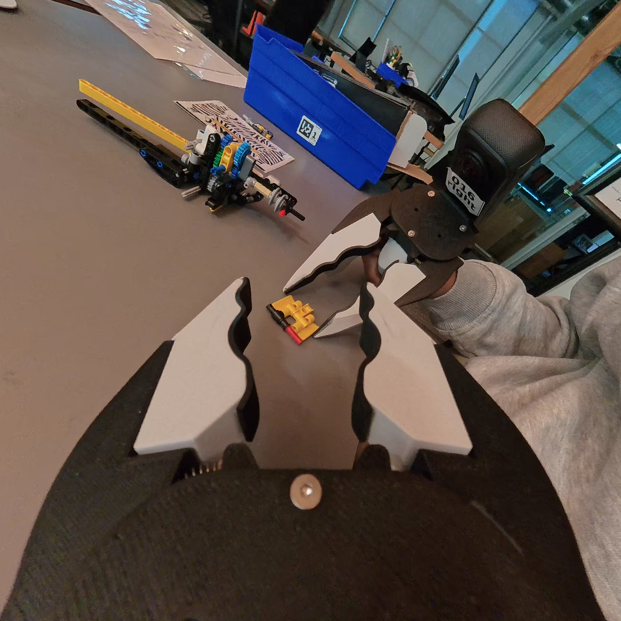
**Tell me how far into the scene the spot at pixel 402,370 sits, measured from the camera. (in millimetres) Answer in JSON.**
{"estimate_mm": 81}

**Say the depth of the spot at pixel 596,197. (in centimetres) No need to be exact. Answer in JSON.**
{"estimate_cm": 55}

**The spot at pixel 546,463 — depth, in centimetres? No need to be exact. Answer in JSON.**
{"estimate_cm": 19}

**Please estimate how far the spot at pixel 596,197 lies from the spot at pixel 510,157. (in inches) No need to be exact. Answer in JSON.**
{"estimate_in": 25}

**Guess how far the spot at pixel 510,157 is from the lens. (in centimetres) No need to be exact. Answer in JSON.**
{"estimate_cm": 15}

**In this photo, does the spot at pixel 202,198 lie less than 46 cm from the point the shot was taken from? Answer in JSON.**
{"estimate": true}

